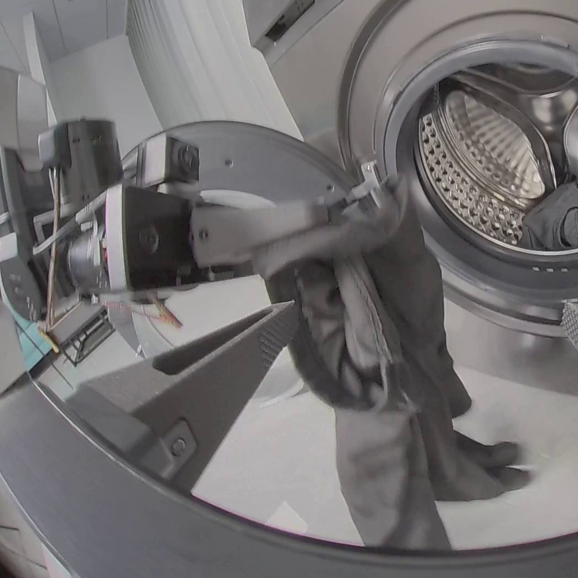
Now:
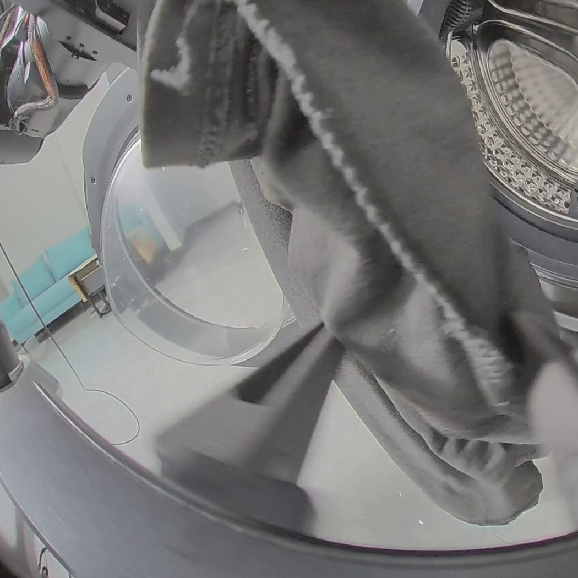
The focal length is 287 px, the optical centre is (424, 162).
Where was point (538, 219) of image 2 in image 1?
[496, 252]
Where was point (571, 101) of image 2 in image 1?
[518, 143]
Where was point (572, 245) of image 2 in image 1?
[525, 271]
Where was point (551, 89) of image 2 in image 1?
[500, 134]
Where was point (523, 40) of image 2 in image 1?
[476, 94]
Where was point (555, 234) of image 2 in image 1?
[511, 263]
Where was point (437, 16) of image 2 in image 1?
[414, 114]
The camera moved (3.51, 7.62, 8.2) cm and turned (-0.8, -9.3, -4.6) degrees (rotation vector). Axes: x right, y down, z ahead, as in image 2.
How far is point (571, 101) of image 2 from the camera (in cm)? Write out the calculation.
Match in image 1: (518, 143)
Lens distortion: too large to triangulate
Depth by eye ~ 44.5 cm
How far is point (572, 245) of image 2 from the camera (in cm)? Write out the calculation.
Match in image 1: (525, 271)
Lens distortion: too large to triangulate
Depth by eye ~ 27.2 cm
